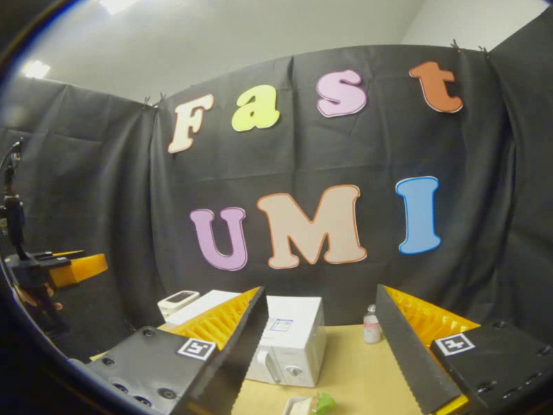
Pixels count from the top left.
- point (267, 240) camera distance: 0.820 m.
- foreground pick, point (202, 232) vs point (492, 141): Point (492, 141).
- lens-to-point (161, 154) distance: 1.036 m.
- camera depth of point (356, 257): 0.709 m.
- viewer distance to point (334, 212): 0.727 m.
- camera depth of point (368, 225): 0.693 m.
- point (492, 141) / point (202, 232) distance: 1.254 m.
